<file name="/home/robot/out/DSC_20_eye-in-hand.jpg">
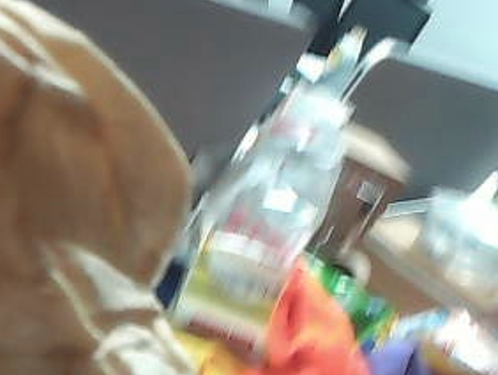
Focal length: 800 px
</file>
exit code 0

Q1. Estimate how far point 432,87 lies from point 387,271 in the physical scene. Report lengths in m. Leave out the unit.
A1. 0.329

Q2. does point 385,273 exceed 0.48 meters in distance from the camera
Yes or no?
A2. Yes.

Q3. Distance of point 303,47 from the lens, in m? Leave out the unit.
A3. 0.890

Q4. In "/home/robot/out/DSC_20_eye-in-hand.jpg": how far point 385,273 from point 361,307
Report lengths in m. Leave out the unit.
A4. 0.241

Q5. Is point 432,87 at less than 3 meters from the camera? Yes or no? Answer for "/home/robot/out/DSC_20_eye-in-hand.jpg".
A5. Yes.

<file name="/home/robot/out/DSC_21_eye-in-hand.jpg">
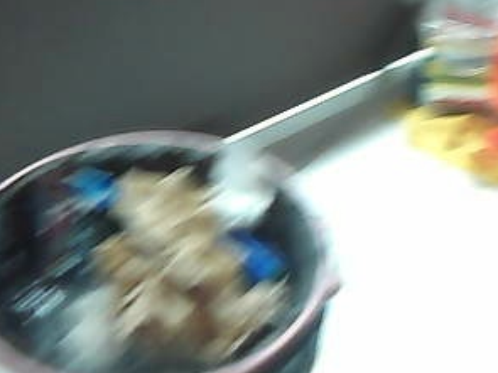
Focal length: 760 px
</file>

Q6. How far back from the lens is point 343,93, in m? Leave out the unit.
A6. 1.098

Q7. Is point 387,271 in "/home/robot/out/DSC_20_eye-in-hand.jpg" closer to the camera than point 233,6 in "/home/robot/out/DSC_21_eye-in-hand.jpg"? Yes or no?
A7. No.

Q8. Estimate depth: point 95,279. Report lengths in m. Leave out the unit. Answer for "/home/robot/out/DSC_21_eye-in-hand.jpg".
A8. 0.506

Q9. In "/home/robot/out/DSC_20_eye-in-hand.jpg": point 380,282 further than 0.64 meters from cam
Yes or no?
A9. Yes.

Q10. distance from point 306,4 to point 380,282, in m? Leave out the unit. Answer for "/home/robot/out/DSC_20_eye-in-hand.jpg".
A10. 2.485

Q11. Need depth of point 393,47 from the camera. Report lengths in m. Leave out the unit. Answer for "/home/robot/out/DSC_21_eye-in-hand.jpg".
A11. 1.130

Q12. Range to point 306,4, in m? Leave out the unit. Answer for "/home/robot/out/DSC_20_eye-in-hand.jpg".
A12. 3.460

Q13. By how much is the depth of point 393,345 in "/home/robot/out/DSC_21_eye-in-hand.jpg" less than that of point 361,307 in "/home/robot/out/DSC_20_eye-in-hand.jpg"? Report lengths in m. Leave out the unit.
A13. 0.138

